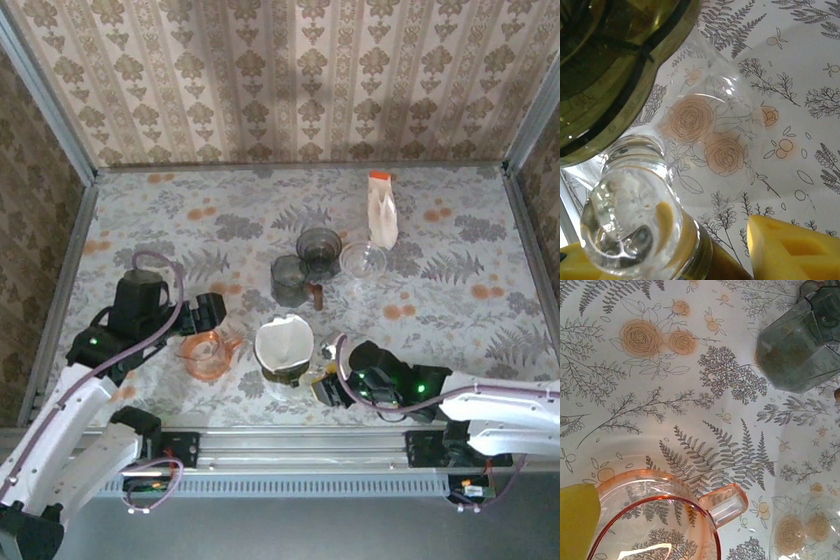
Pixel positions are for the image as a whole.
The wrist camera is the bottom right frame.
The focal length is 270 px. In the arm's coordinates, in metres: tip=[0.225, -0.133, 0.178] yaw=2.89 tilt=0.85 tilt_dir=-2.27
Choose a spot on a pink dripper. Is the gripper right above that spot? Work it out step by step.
Pink dripper: at (651, 527)
Spot straight below the gripper: (671, 487)
Offset right in the image ≈ 0.006 m (measured parallel to the ground, though from here the point appears left of the landing spot)
Offset up in the image ≈ -0.035 m
Image right, in the arm's axes = (cos(yaw), sin(yaw)) = (cos(2.89), sin(2.89)) = (-0.969, 0.249)
Image up, in the arm's axes = (-sin(yaw), cos(yaw)) = (-0.249, -0.969)
Move = offset right × image right + offset up × image up = 0.006 × (-0.969, 0.249) + (-0.035) × (-0.249, -0.969) = (0.003, 0.035) m
Target = tip + move = (0.225, -0.133) + (0.003, 0.035) = (0.228, -0.098) m
Distance to move = √(0.003² + 0.035²) = 0.035 m
Lined up (within 0.02 m)? 0.035 ≥ 0.02, so no
